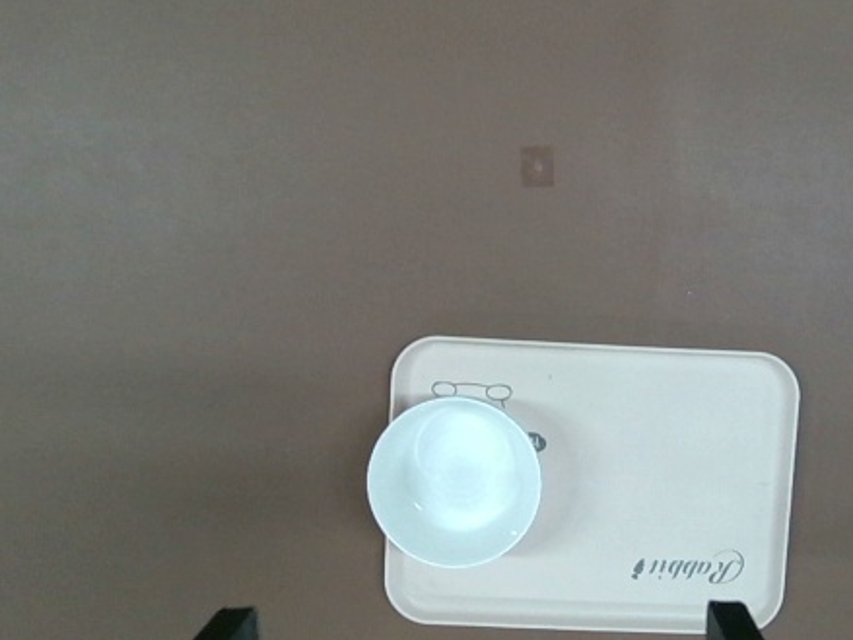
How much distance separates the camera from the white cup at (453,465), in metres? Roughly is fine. 0.55 metres
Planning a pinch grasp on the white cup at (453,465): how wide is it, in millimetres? 119 millimetres
